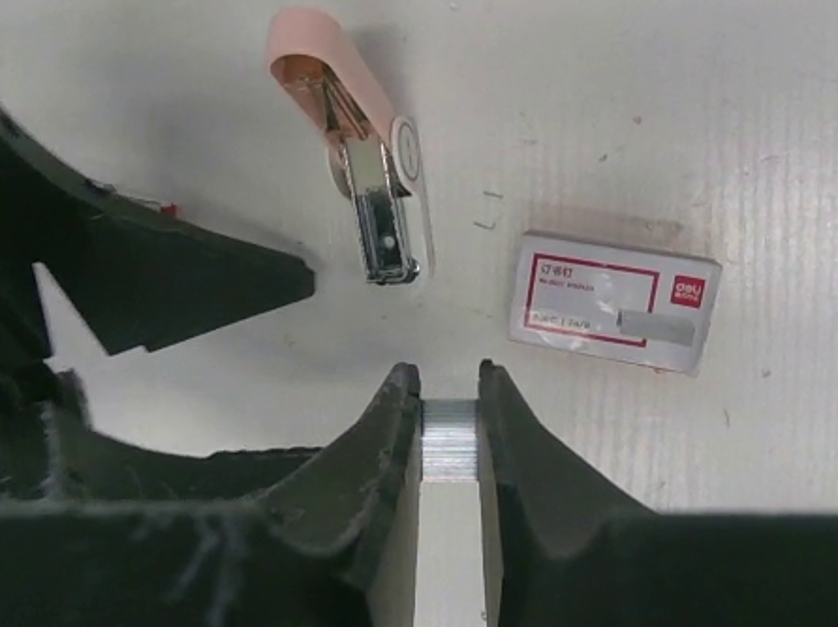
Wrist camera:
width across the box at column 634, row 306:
3.8 centimetres
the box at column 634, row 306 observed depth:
24.9 centimetres
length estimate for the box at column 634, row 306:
6.6 centimetres
